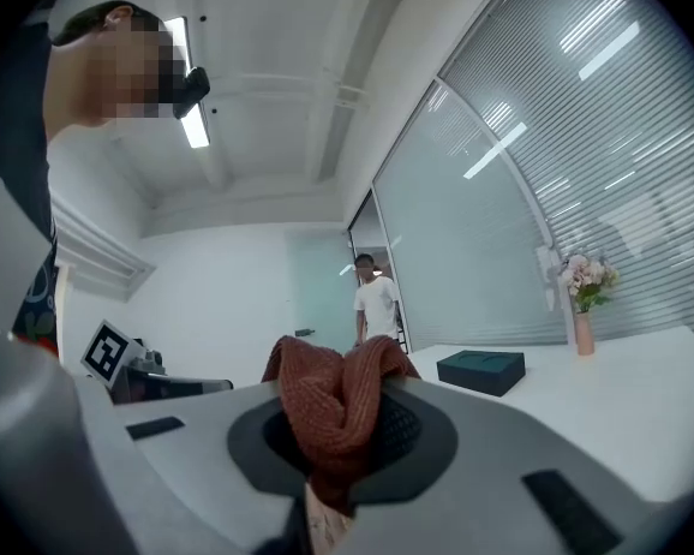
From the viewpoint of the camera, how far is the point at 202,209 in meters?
2.169

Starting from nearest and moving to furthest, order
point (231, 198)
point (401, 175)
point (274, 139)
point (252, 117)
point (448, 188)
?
point (448, 188), point (401, 175), point (252, 117), point (274, 139), point (231, 198)

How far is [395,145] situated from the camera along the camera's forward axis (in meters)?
1.310

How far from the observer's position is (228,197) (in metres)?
2.320

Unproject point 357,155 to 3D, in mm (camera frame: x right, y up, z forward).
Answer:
(127, 1507, 1989)

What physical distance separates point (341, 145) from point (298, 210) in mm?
1190

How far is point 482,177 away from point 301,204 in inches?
94.06

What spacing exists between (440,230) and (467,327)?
61.7 centimetres

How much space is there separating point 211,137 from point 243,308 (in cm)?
217.8

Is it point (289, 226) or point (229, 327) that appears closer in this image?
point (229, 327)

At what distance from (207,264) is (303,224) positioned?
1.425m

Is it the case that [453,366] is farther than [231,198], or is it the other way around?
[231,198]

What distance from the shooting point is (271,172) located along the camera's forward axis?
2.554 meters

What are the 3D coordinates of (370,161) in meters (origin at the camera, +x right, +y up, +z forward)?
(0.250, 1.233, 1.726)

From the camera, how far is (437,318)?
1152 mm

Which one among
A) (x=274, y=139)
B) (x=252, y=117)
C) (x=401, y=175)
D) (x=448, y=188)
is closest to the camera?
(x=448, y=188)

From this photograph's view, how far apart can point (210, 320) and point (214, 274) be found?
578 mm

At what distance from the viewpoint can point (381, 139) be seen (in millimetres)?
1479

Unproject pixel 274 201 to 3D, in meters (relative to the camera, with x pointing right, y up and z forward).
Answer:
(-1.089, 1.144, 2.491)

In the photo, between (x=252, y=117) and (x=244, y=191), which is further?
(x=244, y=191)

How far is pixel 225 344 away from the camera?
1873 millimetres

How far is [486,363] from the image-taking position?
42.9 centimetres

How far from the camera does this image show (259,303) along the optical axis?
2.090 m
